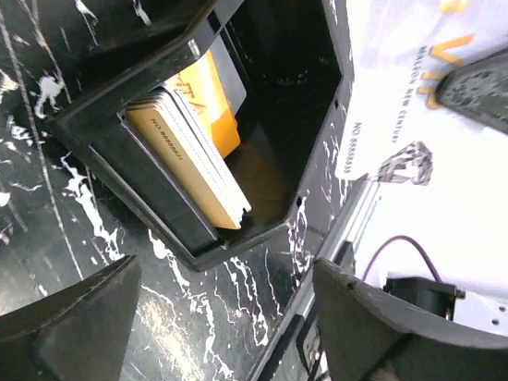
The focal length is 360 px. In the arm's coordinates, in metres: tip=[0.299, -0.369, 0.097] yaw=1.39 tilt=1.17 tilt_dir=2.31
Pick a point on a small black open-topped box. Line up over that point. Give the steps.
Small black open-topped box: at (275, 34)
Going straight down, the gripper lands at: (100, 247)
Offset right in the picture: about 0.112 m
Offset up in the picture: about 0.145 m
Picture right, in the arm's axes = (cos(yaw), sin(yaw)) = (cos(1.39), sin(1.39)) = (0.180, 0.984)
Picture up, in the arm's axes = (-sin(yaw), cos(yaw)) = (-0.984, 0.180)
Move = offset right * picture right + offset up * picture up = 0.112 * (0.180, 0.984) + 0.145 * (-0.984, 0.180) = (-0.123, 0.136) m
New position = tip + move = (0.299, -0.369) + (-0.123, 0.136) = (0.176, -0.233) m
Distance to move = sqrt((-0.123)^2 + 0.136^2) = 0.183 m
Lined up before moving (within 0.02 m)? 0.183 >= 0.02, so no
